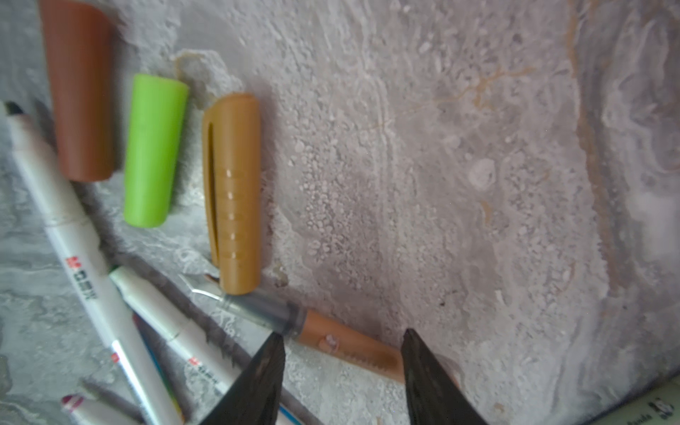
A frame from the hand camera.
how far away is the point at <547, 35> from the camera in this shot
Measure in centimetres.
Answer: 7.4 centimetres
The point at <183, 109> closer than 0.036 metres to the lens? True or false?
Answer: False
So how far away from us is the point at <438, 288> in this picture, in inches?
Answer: 3.9 inches
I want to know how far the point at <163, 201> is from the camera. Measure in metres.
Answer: 0.074 metres
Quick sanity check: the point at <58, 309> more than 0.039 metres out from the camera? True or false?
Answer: True
